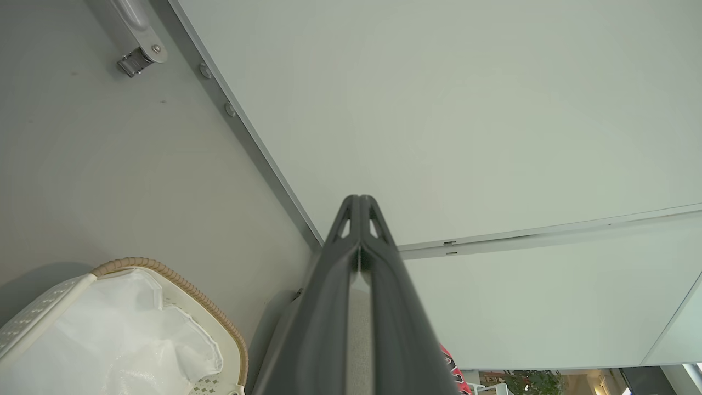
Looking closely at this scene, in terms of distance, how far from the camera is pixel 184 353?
0.431m

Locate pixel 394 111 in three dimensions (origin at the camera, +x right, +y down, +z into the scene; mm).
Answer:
(96, -226, 619)

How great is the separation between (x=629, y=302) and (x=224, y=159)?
140.2cm

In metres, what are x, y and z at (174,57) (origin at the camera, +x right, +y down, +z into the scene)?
(-0.406, -0.341, 0.581)

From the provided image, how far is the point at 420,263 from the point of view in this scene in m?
0.903

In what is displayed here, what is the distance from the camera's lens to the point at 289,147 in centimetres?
70.9

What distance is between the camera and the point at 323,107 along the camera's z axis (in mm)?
634

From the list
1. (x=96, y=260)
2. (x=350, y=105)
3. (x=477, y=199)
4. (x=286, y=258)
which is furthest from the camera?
(x=286, y=258)

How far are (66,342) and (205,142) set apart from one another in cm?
49.0

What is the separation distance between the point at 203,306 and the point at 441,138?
598mm

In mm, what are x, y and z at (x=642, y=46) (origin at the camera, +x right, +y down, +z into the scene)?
(544, -304, 457)

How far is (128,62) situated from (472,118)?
72.4 centimetres

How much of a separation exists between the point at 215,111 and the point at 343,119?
35.8 cm

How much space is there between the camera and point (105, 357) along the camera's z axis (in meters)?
0.331

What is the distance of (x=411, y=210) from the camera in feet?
2.554

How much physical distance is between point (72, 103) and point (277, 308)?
2.089 ft

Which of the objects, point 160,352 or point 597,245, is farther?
point 597,245

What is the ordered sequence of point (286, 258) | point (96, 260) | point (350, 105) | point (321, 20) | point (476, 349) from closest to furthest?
1. point (96, 260)
2. point (321, 20)
3. point (350, 105)
4. point (286, 258)
5. point (476, 349)

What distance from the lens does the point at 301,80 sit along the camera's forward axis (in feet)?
1.982

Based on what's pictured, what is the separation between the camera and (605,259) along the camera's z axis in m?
0.771

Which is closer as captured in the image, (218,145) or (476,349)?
(218,145)

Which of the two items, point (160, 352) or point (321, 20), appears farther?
point (321, 20)

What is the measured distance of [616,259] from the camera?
30.19 inches
